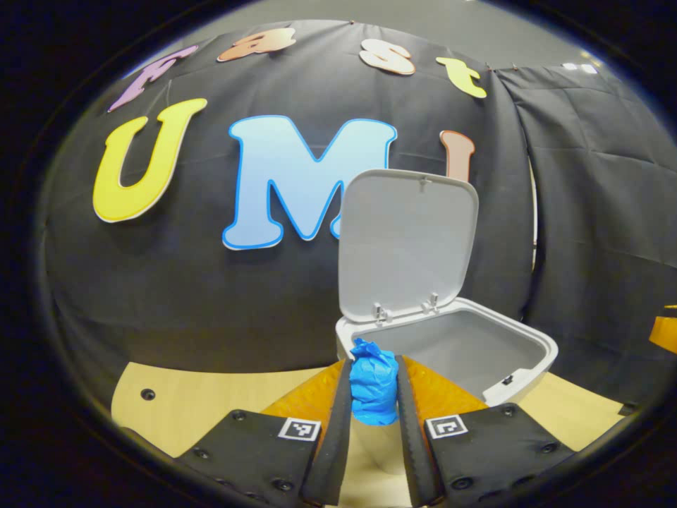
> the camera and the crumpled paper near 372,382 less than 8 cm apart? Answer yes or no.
no
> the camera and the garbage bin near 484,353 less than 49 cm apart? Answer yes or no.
yes
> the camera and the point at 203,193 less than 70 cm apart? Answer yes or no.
yes
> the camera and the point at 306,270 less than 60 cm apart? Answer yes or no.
yes
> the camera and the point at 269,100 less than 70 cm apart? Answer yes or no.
yes
